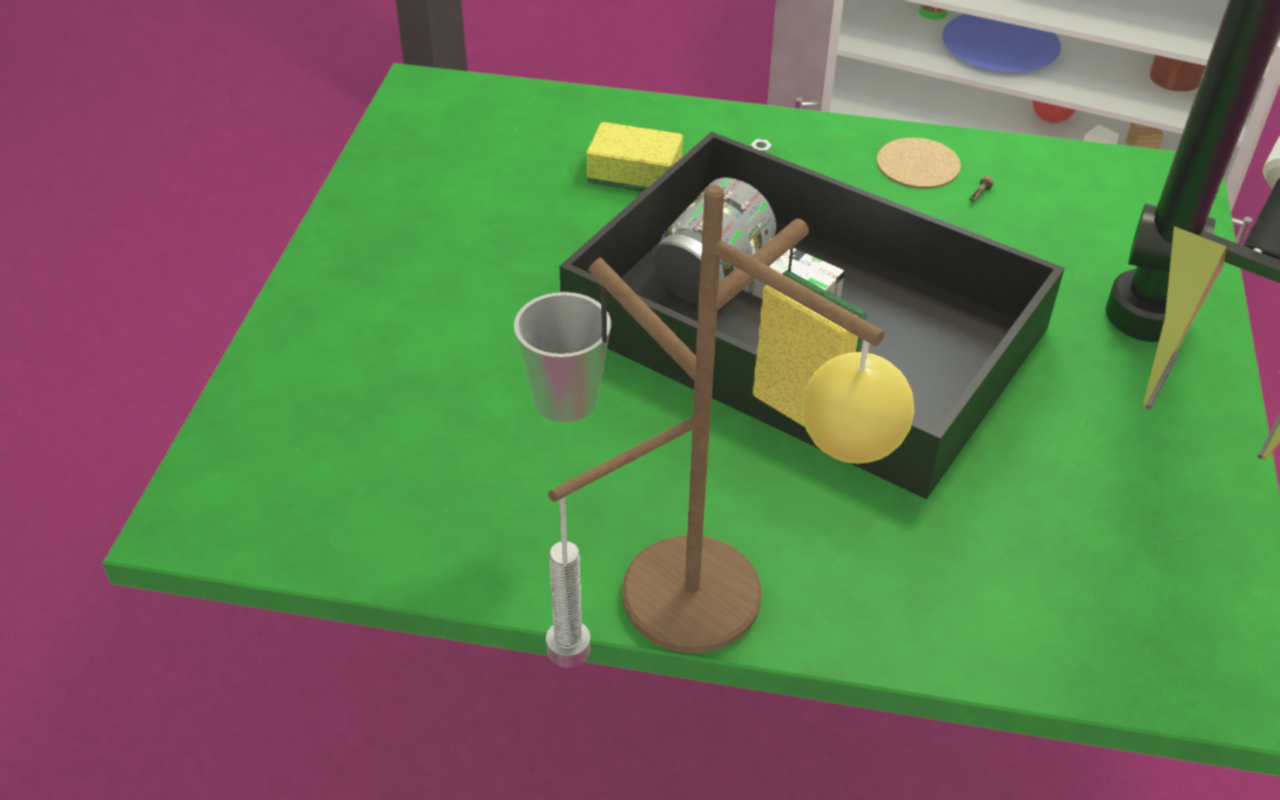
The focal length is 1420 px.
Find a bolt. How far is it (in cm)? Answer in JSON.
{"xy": [984, 185], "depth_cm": 148.8}
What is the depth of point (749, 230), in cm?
133.3
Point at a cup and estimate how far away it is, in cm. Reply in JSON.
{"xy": [562, 375], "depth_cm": 101.1}
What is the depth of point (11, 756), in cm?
183.4
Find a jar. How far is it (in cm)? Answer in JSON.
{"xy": [738, 231], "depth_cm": 132.5}
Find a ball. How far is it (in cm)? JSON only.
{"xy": [858, 408], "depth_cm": 82.1}
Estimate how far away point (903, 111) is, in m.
2.649
